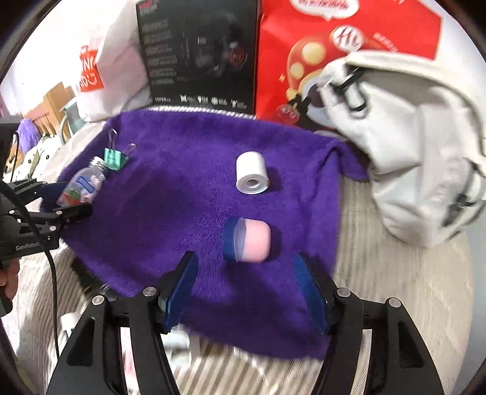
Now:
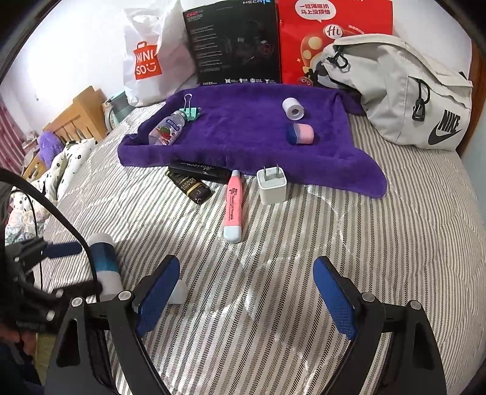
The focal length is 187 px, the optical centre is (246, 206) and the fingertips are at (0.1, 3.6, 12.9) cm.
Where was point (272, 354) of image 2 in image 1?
out of view
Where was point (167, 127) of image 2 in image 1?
[78, 189]
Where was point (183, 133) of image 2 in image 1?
[97, 198]
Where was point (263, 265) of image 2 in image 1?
out of view
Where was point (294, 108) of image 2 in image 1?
[250, 178]
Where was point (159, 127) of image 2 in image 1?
[67, 191]
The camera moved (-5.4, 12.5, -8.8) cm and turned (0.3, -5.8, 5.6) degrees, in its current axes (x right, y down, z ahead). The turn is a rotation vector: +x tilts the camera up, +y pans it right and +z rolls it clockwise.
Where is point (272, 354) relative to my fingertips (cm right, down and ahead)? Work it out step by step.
In image 1: out of view, so can't triangulate
Depth ≈ 11.3 cm
Right of the camera ≈ 2.0 cm
Down from the camera ≈ 11.7 cm
From the fingertips = (right, down, depth) - fingertips = (2.0, 11.7, 11.3) - (0.1, 3.6, 12.9) = (1.9, 8.1, -1.6) cm
Would closing now pinch that exact spot? no
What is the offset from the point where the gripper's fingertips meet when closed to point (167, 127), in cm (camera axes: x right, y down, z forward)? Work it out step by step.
In image 1: (78, 189)
Lens distortion: too large to triangulate
Depth ≈ 25.7 cm
Right of the camera ≈ -12.5 cm
Down from the camera ≈ -12.6 cm
From the fingertips = (right, down, depth) - fingertips = (-12.5, -12.6, 25.7) - (0.1, 3.6, 12.9) = (-12.6, -16.2, 12.8) cm
Would closing now pinch that exact spot? no
